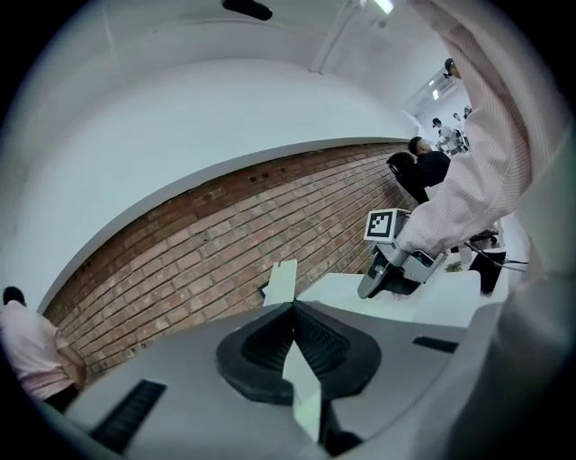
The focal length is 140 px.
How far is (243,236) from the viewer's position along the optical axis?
1.973 ft

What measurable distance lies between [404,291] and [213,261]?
65.0 cm

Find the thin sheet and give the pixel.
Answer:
(283, 281)

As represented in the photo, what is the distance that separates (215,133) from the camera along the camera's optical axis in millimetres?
519

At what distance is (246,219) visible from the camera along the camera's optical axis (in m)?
0.623

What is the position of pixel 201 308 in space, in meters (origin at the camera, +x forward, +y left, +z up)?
(0.469, 0.378, -0.326)

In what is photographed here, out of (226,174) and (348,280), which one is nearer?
(348,280)

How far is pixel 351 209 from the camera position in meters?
0.847

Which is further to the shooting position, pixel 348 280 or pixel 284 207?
pixel 284 207

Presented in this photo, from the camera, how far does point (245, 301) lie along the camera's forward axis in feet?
1.754

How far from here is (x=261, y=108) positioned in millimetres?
646

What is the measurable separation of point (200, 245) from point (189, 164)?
1.147ft

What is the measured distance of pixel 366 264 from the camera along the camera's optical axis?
78.0 centimetres

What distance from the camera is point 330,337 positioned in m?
0.063

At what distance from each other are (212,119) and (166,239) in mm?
639

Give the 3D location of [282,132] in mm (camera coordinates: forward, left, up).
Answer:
(642, 46, 542)

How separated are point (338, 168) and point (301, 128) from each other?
39.5cm

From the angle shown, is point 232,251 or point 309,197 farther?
point 309,197
